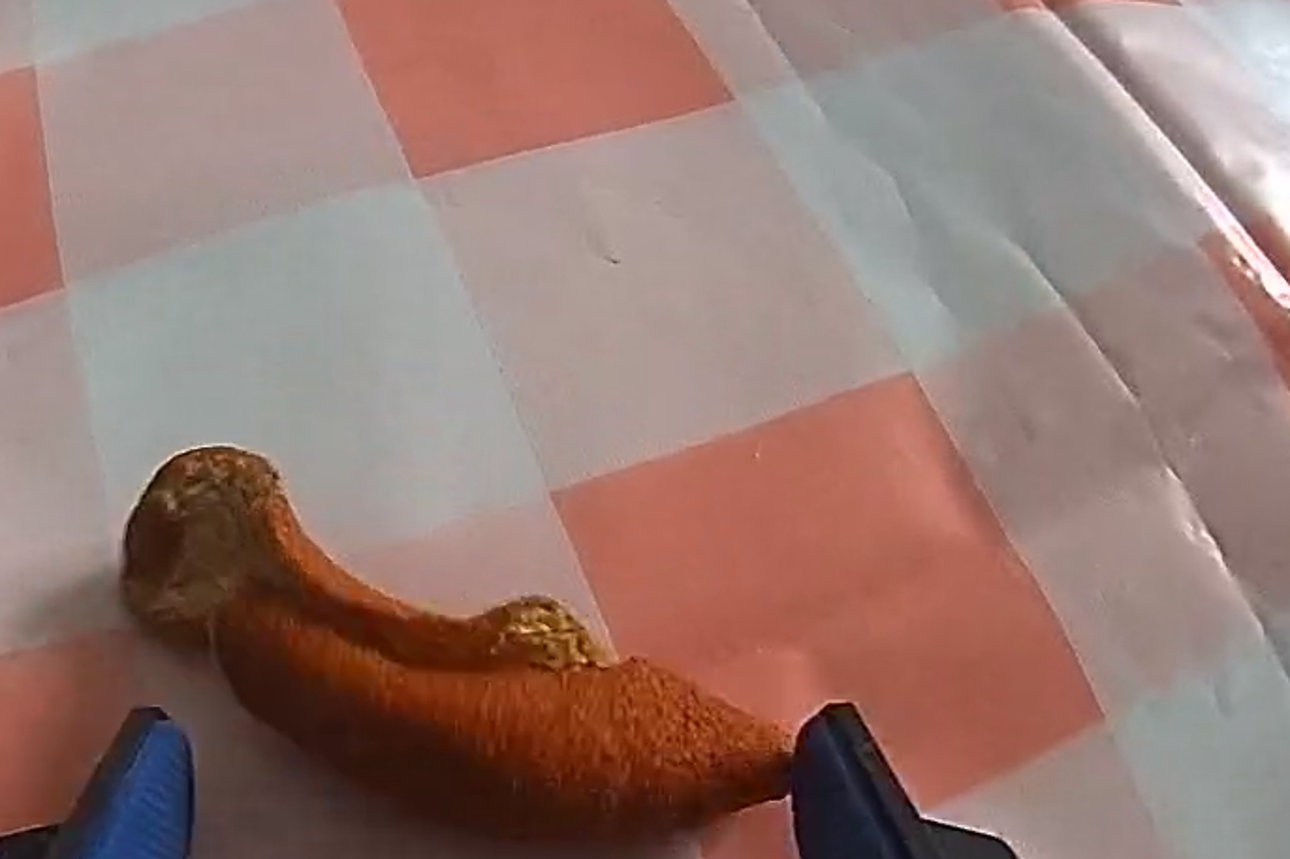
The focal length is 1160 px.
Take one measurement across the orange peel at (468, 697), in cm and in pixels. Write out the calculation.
True size ≈ 7.8 cm
Opposite edges: (127, 531), (713, 817)
Apparent size = sqrt((713 - 127)^2 + (817 - 531)^2) = 652 px
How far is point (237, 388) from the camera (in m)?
0.16
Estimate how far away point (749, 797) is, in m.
0.13
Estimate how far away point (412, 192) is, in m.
0.18
